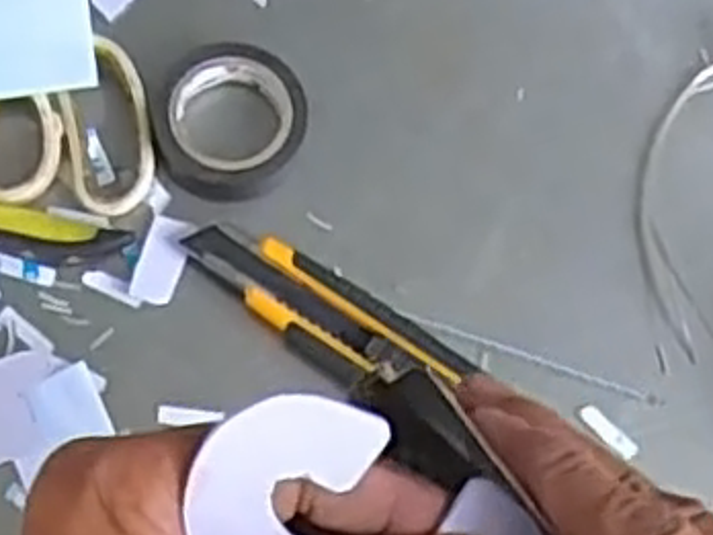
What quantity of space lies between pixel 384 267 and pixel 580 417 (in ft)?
0.309

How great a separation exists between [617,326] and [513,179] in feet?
0.234

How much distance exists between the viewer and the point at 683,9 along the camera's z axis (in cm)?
55.9

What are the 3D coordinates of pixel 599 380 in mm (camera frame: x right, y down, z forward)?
(93, 43, 510)

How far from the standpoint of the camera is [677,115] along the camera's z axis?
0.541 metres

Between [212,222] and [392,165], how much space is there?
77 millimetres

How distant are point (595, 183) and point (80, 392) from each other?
8.65 inches

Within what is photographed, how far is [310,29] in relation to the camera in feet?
1.759

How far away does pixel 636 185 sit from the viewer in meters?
0.530

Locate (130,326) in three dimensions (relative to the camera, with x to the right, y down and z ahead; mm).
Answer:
(-88, 23, 497)

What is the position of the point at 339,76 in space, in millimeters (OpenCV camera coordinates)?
(-7, -78, 533)

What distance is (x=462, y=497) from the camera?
28.0 cm

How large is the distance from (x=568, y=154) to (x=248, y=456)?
29.8cm

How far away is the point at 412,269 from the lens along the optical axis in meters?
0.511

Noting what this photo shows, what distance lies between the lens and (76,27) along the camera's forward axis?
50.5 centimetres

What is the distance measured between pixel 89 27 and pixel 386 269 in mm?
151

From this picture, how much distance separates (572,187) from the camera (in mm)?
528

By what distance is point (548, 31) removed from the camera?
54.6 centimetres
